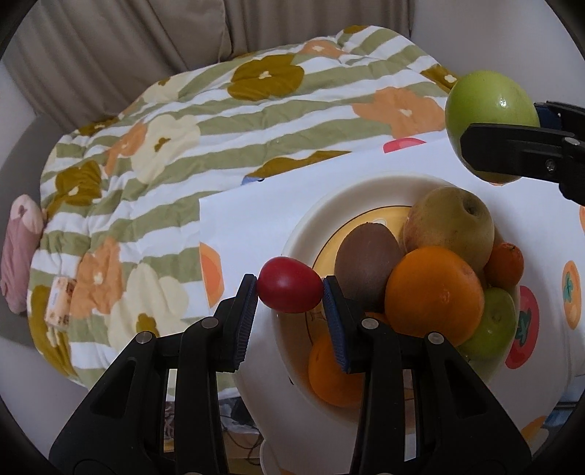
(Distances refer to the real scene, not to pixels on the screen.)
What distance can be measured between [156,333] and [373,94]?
2.654 ft

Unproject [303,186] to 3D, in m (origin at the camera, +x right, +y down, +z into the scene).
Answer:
(0.013, -0.038, 0.225)

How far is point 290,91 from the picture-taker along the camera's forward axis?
59.9 centimetres

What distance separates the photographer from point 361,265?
0.13m

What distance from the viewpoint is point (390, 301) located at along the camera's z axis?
10.1cm

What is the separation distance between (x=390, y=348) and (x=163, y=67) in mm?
1207

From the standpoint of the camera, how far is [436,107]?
0.49 meters

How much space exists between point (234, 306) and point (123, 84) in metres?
1.28

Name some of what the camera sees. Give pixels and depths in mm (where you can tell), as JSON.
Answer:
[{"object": "brown kiwi", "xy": [368, 263], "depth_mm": 132}, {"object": "small mandarin", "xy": [506, 261]}, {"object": "white tablecloth", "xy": [249, 219], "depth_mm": 209}, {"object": "cream fruit bowl", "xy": [329, 208], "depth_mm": 165}, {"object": "small red tomato", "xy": [290, 289], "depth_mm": 106}, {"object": "small green fruit", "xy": [494, 323]}]

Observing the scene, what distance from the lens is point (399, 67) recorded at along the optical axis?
555mm

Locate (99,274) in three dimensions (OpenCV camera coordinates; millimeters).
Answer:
(-492, 130, 415)

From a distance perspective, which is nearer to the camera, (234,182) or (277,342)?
(277,342)

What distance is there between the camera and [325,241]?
0.564ft

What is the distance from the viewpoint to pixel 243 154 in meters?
0.52

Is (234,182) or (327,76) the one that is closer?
(234,182)

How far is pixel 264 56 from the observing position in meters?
0.65

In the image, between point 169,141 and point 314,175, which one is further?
point 169,141

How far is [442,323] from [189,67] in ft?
3.83
